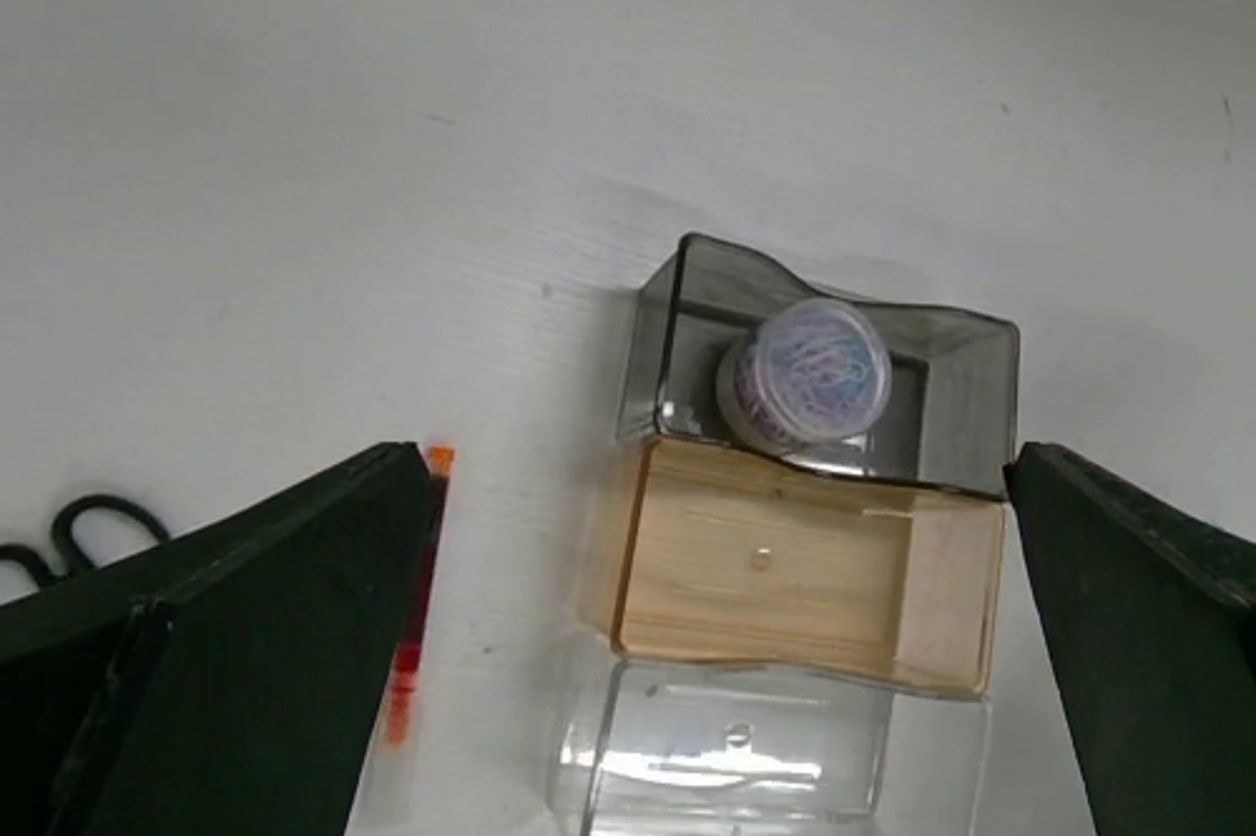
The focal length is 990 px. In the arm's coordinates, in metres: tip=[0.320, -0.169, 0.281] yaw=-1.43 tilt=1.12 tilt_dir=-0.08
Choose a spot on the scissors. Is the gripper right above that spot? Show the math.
Scissors: pixel (23, 556)
Where the gripper would land: (473, 510)
Offset right in the image ~ -0.148 m
Offset up in the image ~ -0.016 m
Image right, in the arm's axes = (cos(yaw), sin(yaw)) = (cos(-1.43), sin(-1.43)) = (0.140, -0.990)
Image up, in the arm's axes = (-sin(yaw), cos(yaw)) = (0.990, 0.140)
Move = offset right * image right + offset up * image up = -0.148 * (0.140, -0.990) + (-0.016) * (0.990, 0.140) = (-0.037, 0.144) m
Target = tip + move = (0.320, -0.169) + (-0.037, 0.144) = (0.283, -0.025) m
Length of the move = sqrt((-0.037)**2 + 0.144**2) = 0.149 m
Lined up (within 0.02 m)? 0.149 >= 0.02, so no
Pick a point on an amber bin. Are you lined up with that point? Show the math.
Amber bin: pixel (732, 556)
Where the gripper would land: (473, 510)
Offset right in the image ~ 0.110 m
Offset up in the image ~ -0.019 m
Image right, in the arm's axes = (cos(yaw), sin(yaw)) = (cos(-1.43), sin(-1.43)) = (0.140, -0.990)
Image up, in the arm's axes = (-sin(yaw), cos(yaw)) = (0.990, 0.140)
Move = offset right * image right + offset up * image up = 0.110 * (0.140, -0.990) + (-0.019) * (0.990, 0.140) = (-0.003, -0.112) m
Target = tip + move = (0.320, -0.169) + (-0.003, -0.112) = (0.317, -0.281) m
Length of the move = sqrt((-0.003)**2 + (-0.112)**2) = 0.112 m
Lined up (within 0.02 m)? 0.112 >= 0.02, so no
